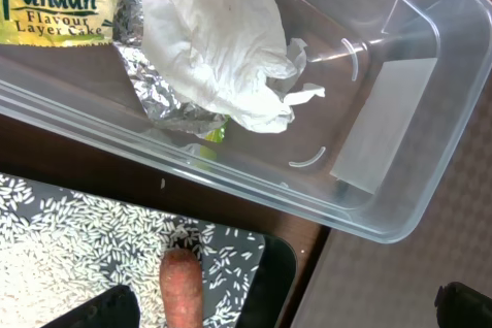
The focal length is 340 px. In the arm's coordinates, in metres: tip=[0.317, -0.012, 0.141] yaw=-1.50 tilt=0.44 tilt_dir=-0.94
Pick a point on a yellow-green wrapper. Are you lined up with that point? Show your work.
Yellow-green wrapper: pixel (50, 22)
Where the gripper would land: (203, 184)
Error right in the picture ≈ -0.076 m
Error up in the picture ≈ 0.096 m
Picture right, in the arm's axes = (cos(yaw), sin(yaw)) = (cos(-1.50), sin(-1.50)) = (0.071, -0.997)
Picture up, in the arm's axes = (-sin(yaw), cos(yaw)) = (0.997, 0.071)
Move = error right × picture right + error up × picture up = -0.076 × (0.071, -0.997) + 0.096 × (0.997, 0.071) = (0.090, 0.083) m
New position = tip + move = (0.317, -0.012) + (0.090, 0.083) = (0.407, 0.071) m
Length of the move = √(0.090² + 0.083²) = 0.122 m
Lined up (within 0.02 m)? 0.122 ≥ 0.02, so no
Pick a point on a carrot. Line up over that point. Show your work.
Carrot: pixel (181, 270)
Where the gripper would land: (203, 184)
Error right in the picture ≈ -0.020 m
Error up in the picture ≈ -0.048 m
Picture right, in the arm's axes = (cos(yaw), sin(yaw)) = (cos(-1.50), sin(-1.50)) = (0.071, -0.997)
Picture up, in the arm's axes = (-sin(yaw), cos(yaw)) = (0.997, 0.071)
Move = error right × picture right + error up × picture up = -0.020 × (0.071, -0.997) + (-0.048) × (0.997, 0.071) = (-0.049, 0.017) m
New position = tip + move = (0.317, -0.012) + (-0.049, 0.017) = (0.268, 0.005) m
Length of the move = √((-0.049)² + 0.017²) = 0.052 m
Already lined up (within 0.02 m)? 0.052 ≥ 0.02, so no
